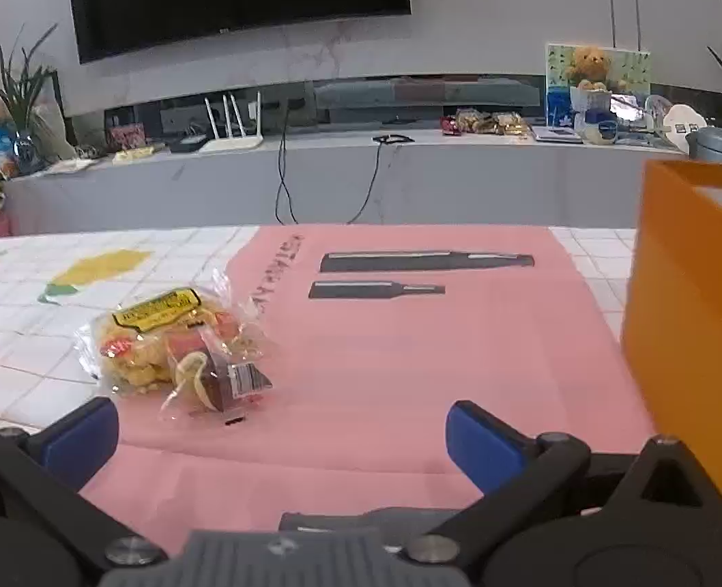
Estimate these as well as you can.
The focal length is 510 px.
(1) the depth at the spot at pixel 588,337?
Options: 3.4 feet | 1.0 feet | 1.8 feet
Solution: 1.0 feet
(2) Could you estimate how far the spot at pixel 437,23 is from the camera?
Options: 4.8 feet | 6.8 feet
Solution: 4.8 feet
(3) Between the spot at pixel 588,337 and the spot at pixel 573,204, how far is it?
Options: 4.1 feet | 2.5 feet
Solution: 4.1 feet
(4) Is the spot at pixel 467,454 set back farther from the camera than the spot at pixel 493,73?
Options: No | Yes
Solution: No
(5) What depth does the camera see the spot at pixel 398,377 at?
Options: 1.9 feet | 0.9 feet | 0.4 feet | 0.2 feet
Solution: 0.9 feet
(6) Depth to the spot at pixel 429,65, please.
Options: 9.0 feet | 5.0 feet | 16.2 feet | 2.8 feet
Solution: 5.0 feet
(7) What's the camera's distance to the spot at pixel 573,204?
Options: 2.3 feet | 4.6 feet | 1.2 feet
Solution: 4.6 feet
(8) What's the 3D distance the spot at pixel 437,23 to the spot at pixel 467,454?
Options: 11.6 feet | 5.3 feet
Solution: 5.3 feet
